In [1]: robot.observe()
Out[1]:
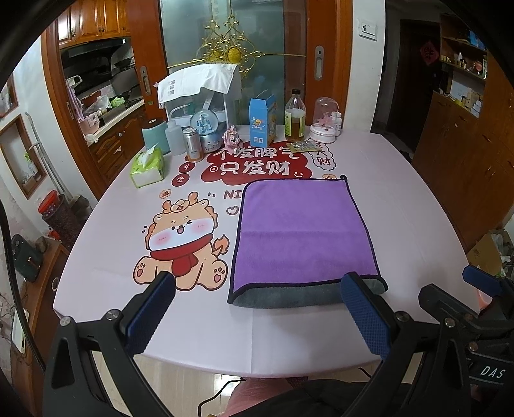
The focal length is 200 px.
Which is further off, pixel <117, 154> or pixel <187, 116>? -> pixel <117, 154>
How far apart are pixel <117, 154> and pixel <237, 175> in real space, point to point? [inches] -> ~57.7 inches
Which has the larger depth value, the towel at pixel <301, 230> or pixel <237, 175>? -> pixel <237, 175>
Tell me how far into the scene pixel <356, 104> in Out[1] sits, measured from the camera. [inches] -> ~27.9 inches
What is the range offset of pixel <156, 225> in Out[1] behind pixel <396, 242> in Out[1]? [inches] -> ~2.6 inches
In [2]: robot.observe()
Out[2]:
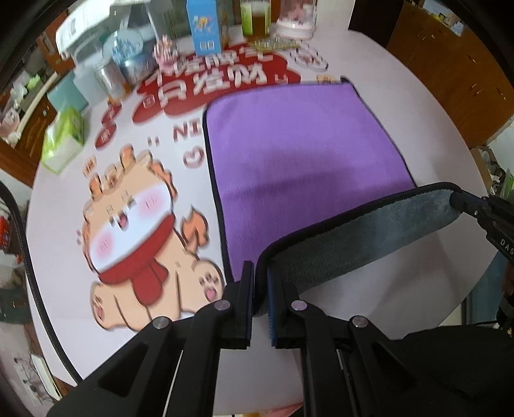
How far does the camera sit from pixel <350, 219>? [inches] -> ~5.1 inches
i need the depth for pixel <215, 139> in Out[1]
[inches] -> ~24.6 inches
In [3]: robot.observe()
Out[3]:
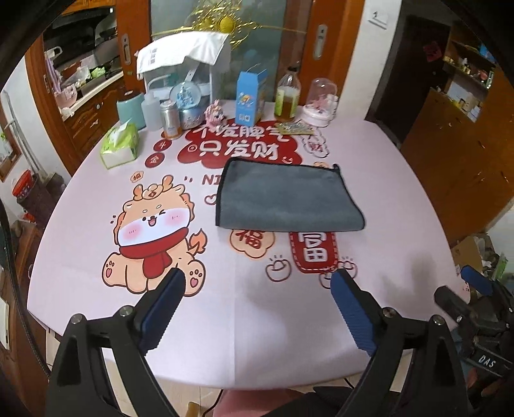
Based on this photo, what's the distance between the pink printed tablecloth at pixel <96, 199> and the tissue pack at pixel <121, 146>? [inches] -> ~6.0 inches
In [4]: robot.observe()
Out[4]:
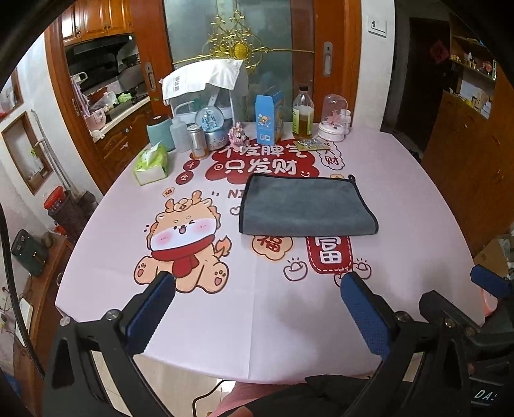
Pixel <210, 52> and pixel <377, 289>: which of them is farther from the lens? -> pixel <210, 52>
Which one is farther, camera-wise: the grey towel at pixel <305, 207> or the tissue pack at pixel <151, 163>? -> the tissue pack
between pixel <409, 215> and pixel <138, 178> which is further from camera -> pixel <138, 178>
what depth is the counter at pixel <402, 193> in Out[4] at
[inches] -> ~18.3 inches
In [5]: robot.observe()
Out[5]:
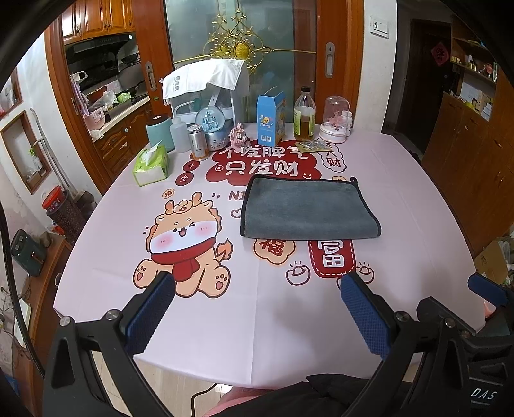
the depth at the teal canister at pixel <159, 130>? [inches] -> ~23.2 inches
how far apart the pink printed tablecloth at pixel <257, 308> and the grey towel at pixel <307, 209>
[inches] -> ~9.4 inches
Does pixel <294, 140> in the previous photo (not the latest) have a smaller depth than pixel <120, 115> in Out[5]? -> yep
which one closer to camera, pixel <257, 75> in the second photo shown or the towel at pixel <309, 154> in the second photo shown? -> the towel at pixel <309, 154> in the second photo shown
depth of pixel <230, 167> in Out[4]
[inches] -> ~22.4 inches
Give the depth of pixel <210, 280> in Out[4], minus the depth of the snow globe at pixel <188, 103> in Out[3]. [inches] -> -6.1 inches
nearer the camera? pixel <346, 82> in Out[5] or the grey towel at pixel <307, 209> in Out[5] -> the grey towel at pixel <307, 209> in Out[5]
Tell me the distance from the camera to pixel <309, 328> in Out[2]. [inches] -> ~2.4 inches
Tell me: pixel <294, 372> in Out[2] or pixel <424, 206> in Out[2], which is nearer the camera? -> pixel <424, 206> in Out[2]
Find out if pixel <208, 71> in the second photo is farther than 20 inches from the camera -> nope
